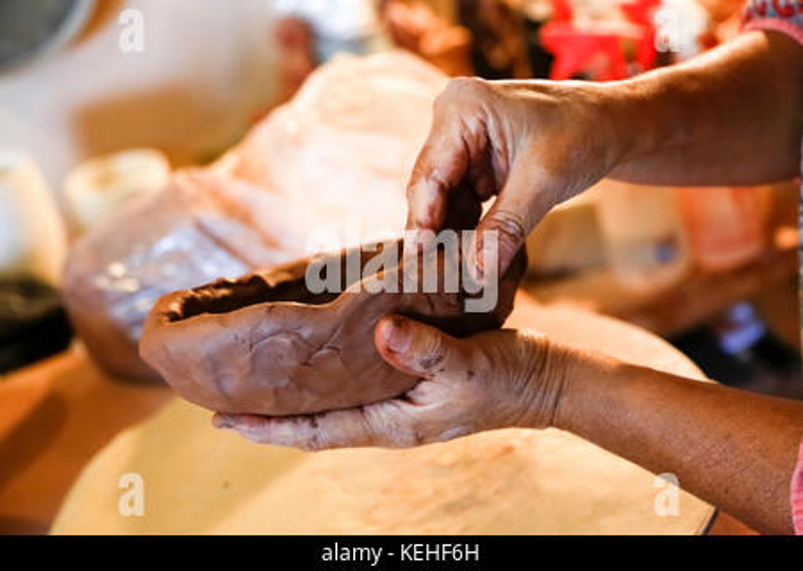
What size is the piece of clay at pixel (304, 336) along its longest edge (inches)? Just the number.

7.1

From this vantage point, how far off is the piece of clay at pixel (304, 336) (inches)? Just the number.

24.6

